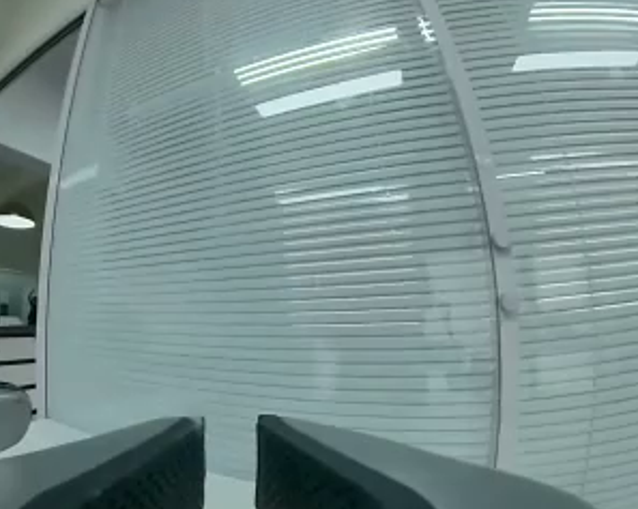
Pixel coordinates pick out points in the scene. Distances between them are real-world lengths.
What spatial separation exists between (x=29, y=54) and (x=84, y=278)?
1.422 metres

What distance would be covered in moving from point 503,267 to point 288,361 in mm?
394

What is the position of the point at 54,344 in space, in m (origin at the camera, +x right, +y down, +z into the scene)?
(-0.738, 0.266, 0.700)

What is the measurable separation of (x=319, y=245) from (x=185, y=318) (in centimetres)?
31.6

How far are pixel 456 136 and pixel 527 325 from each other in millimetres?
337

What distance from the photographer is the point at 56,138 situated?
83.4cm

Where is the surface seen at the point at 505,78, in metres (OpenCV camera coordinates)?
(0.367, -0.324, 0.561)

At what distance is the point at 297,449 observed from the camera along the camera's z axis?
88mm

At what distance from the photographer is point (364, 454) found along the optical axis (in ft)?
0.280

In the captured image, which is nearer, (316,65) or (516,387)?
(516,387)

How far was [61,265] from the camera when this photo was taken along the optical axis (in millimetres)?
742

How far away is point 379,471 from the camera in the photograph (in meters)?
0.076

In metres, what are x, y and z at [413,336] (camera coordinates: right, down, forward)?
(0.158, 0.132, 0.536)

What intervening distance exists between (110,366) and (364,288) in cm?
61.7

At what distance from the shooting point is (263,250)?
616 mm

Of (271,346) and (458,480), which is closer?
(458,480)

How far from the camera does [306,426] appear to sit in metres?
0.101

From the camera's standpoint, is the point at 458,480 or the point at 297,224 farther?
the point at 297,224

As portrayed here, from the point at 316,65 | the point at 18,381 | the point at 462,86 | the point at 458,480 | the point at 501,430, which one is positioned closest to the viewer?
the point at 458,480

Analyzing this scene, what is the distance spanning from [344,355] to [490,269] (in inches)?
10.98

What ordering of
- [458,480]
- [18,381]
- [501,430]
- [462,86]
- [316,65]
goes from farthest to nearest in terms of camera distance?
[18,381] > [316,65] > [462,86] > [501,430] > [458,480]

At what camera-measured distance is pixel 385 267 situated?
56.4 centimetres

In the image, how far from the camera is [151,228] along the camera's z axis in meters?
0.686
